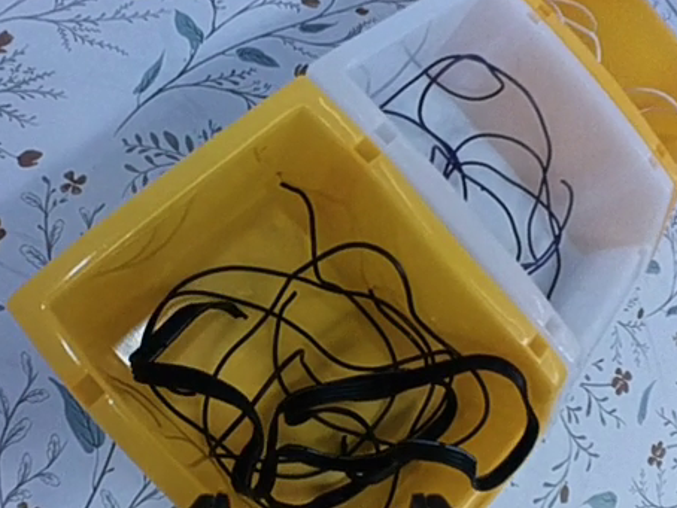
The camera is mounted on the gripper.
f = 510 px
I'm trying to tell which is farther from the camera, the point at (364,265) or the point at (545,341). The point at (364,265)
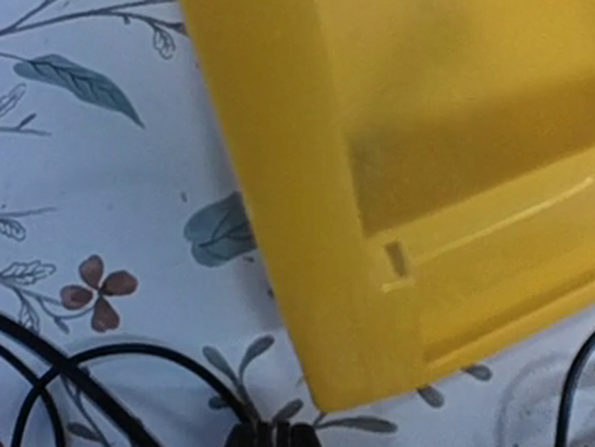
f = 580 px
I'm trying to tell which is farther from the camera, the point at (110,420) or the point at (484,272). The point at (110,420)
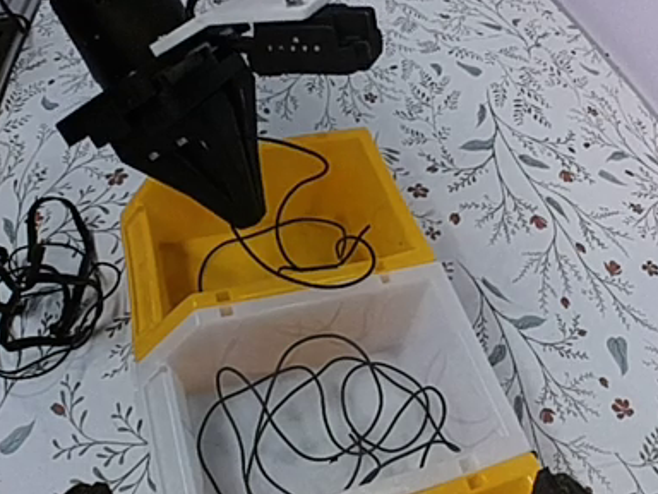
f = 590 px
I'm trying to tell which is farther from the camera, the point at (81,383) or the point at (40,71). The point at (40,71)
